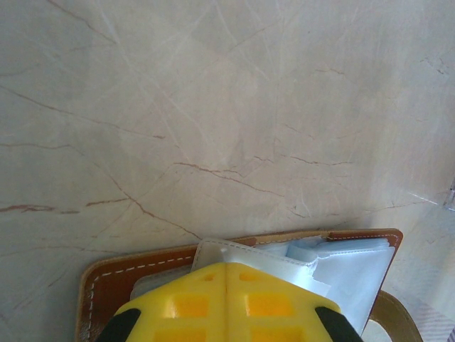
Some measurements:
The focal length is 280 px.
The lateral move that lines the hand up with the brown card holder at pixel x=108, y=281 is 3.1 cm to the left.
